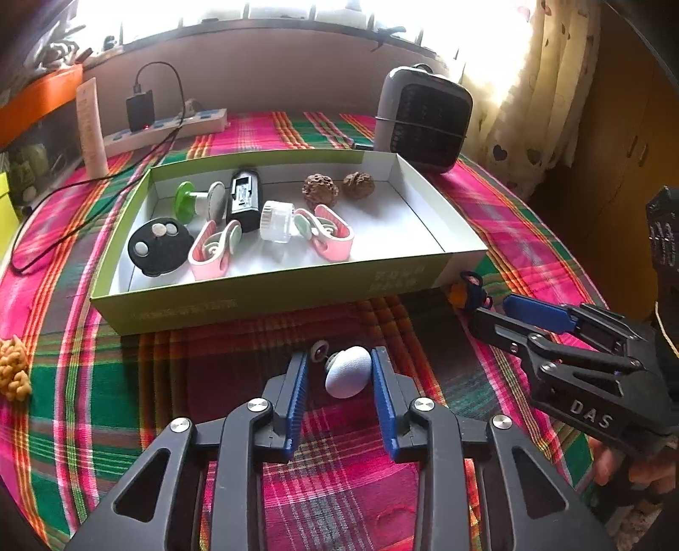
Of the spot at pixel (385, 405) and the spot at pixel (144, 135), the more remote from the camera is the spot at pixel (144, 135).
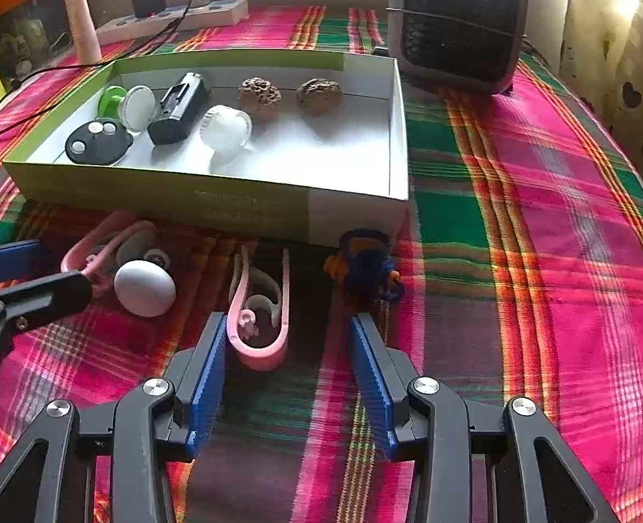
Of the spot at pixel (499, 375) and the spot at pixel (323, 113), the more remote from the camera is the spot at pixel (323, 113).
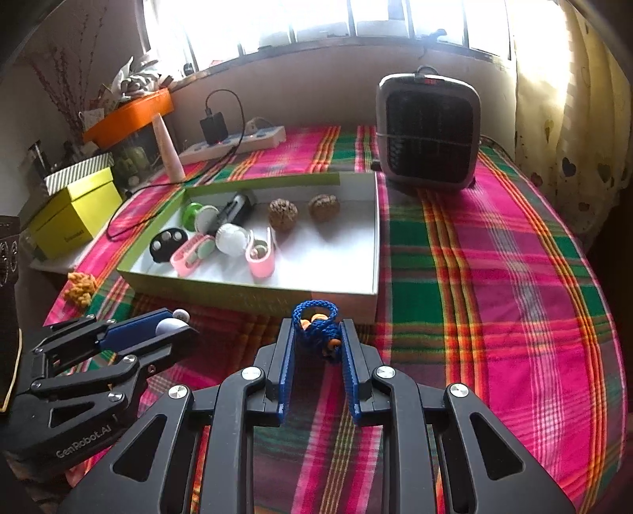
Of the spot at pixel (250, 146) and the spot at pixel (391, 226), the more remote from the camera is the spot at pixel (250, 146).
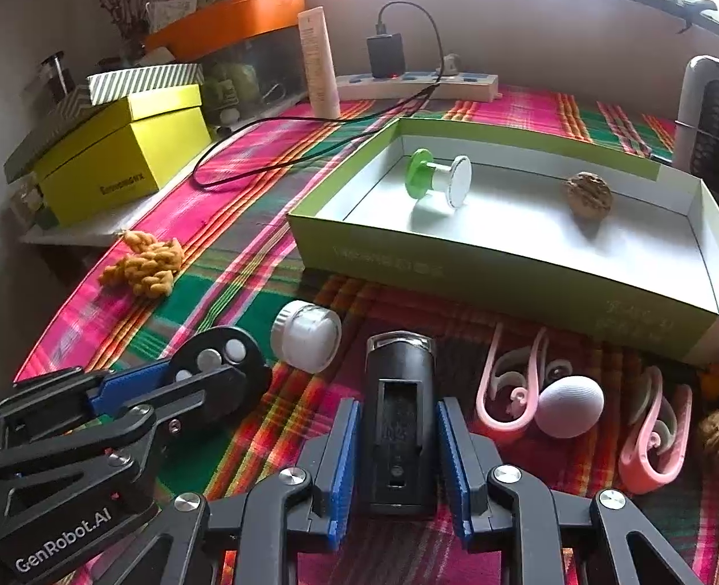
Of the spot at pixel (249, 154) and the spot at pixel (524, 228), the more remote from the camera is the spot at pixel (249, 154).
